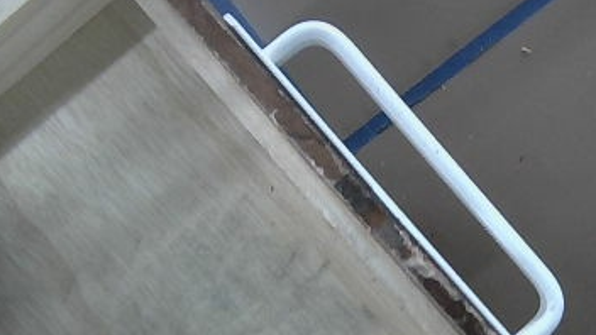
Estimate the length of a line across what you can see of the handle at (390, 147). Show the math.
Physical size ≈ 16.2 cm
Edge pixels: (288, 29), (550, 332)
Size in pixels = √((550 − 288)² + (332 − 29)²) = 401 px
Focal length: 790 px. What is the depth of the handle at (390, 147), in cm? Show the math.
Distance = focal length × physical size ÷ size in pixels = 790 × 16.2 ÷ 401 = 31.9 cm
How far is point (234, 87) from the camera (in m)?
0.308
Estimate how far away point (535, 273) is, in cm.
32.2
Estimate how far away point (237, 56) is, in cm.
28.4
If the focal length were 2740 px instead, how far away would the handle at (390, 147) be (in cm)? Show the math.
Distance = focal length × physical size ÷ size in pixels = 2740 × 16.2 ÷ 401 = 110.7 cm
